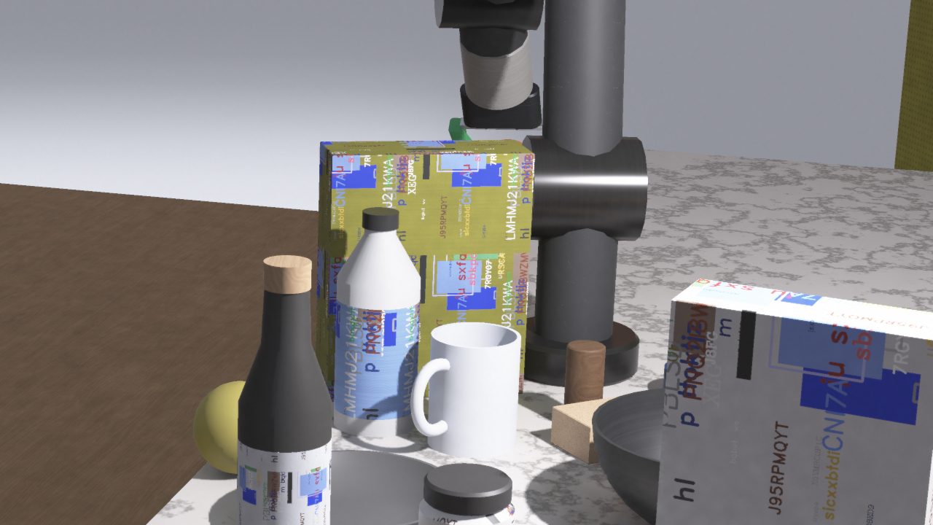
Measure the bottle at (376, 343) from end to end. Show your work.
Physical size ≈ 18.8 cm
Edge pixels: (374, 437), (380, 207)
Apparent size = √((380 − 374)² + (437 − 207)²) = 230 px
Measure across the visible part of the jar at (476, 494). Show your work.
Physical size ≈ 5.4 cm
Edge pixels: (423, 494), (511, 494)
Apparent size = 511 − 423 = 88 px
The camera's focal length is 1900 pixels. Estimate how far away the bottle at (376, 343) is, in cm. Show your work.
Depth = focal length × physical size / apparent size = 1900 × 18.8 / 230 = 155.3 cm
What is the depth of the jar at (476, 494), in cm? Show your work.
Depth = focal length × physical size / apparent size = 1900 × 5.4 / 88 = 116.6 cm
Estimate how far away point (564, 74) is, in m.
1.679
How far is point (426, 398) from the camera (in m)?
1.661
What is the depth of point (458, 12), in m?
1.910
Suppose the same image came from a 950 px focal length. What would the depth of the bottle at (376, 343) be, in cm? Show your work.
Depth = focal length × physical size / apparent size = 950 × 18.8 / 230 = 77.7 cm
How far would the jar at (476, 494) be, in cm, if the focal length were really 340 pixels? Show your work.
Depth = focal length × physical size / apparent size = 340 × 5.4 / 88 = 20.9 cm
